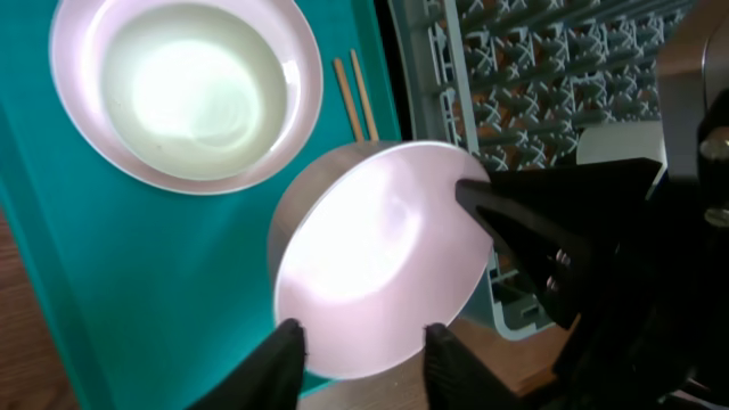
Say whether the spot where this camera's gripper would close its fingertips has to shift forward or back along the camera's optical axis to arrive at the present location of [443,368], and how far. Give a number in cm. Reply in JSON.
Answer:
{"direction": "back", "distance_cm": 2.2}

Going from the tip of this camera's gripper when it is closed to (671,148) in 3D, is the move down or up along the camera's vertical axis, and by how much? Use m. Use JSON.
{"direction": "up", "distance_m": 0.048}

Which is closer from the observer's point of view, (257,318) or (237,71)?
(237,71)

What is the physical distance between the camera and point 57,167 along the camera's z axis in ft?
0.872

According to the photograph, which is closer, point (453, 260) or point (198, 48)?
point (453, 260)

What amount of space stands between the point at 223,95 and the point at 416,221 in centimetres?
19.1

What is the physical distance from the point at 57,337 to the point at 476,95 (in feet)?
1.356

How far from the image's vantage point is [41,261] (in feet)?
0.851

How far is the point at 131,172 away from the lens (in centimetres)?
26.3

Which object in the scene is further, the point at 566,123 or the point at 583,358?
the point at 566,123

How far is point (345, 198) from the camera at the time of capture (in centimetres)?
19.6

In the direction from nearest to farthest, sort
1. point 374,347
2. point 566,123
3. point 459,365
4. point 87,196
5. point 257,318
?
1. point 459,365
2. point 374,347
3. point 87,196
4. point 257,318
5. point 566,123

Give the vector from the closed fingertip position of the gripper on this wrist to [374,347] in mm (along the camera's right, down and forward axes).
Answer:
(6, 42, 102)

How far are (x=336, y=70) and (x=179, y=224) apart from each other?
18.8 cm

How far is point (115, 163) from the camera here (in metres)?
0.259

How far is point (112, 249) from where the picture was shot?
0.282 meters

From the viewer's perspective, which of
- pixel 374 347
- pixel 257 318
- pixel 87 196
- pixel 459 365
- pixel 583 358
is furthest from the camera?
pixel 257 318

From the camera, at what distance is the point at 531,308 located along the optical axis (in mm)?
347

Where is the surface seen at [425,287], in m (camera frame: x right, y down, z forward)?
(0.035, 0.048, 0.217)

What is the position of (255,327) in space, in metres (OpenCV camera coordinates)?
(-0.097, 0.107, 0.327)

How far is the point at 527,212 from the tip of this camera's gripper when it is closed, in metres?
0.095

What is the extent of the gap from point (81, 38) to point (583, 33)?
1.612 ft

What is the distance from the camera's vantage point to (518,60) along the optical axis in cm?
38.8

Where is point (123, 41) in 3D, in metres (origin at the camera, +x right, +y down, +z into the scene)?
(-0.178, -0.121, 0.269)

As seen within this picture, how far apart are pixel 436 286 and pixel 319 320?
2.79 inches

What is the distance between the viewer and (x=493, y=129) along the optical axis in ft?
1.273

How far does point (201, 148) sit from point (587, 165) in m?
0.265
